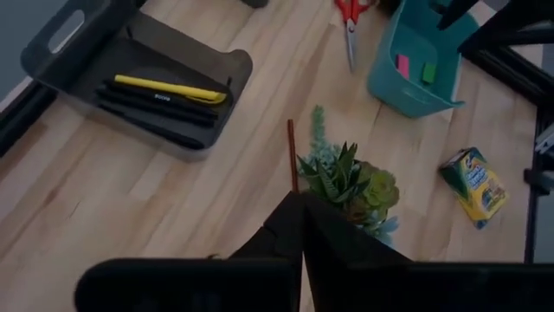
- Would the crayon box seen at [468, 174] appear on the right or left if this photo were shown mirrored?
- left
- If someone accidentally deleted half the image and the crayon box seen at [468, 174] survived, which half went, right or left?
- left
